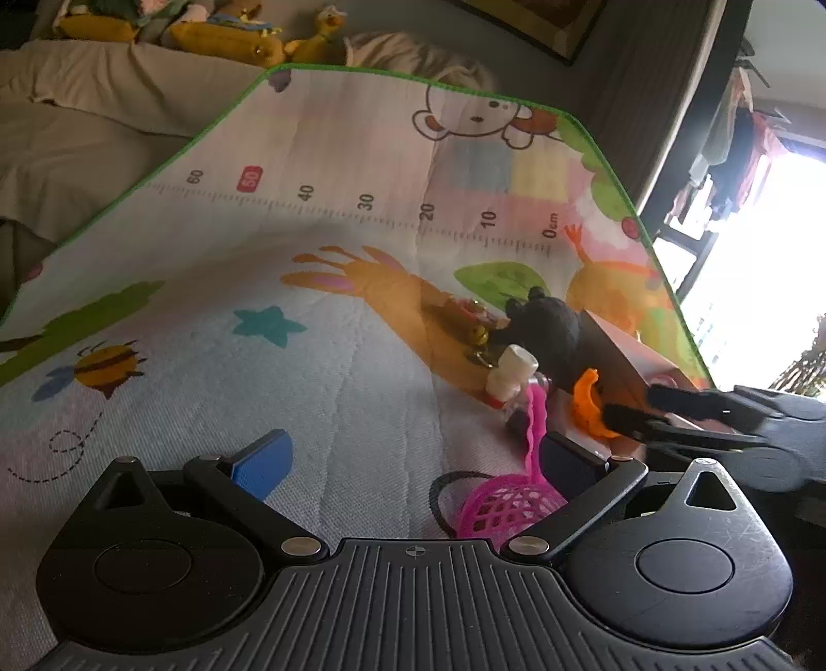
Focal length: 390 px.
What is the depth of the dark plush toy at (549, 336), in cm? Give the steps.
Physical span ≈ 7.8 cm
Edge pixels: (505, 307), (575, 354)
Span in pixels = sqrt((575 - 505)^2 + (354 - 307)^2) = 84 px
Distance from the camera = focal length * physical span / span in pixels = 390 * 7.8 / 84 = 36.2 cm
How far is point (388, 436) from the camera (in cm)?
19.8
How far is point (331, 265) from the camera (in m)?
0.345
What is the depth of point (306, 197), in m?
0.579
